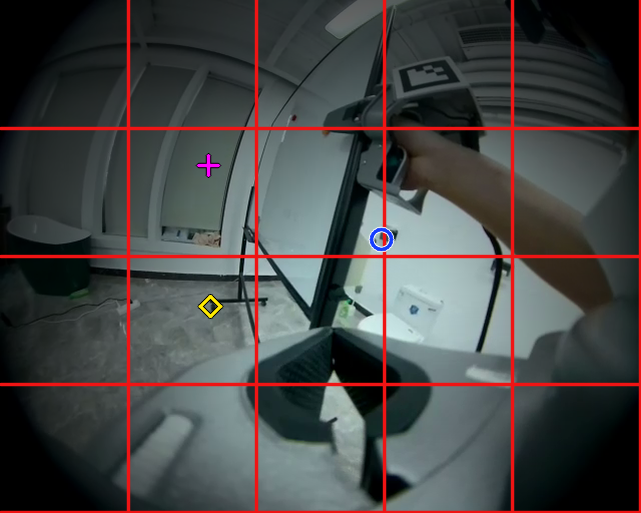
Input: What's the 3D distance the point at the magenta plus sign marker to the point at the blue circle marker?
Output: 2.02 m
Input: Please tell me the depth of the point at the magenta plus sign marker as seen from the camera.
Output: 1.22 m
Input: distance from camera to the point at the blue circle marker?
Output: 1.57 m
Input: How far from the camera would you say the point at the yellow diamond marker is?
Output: 1.12 m
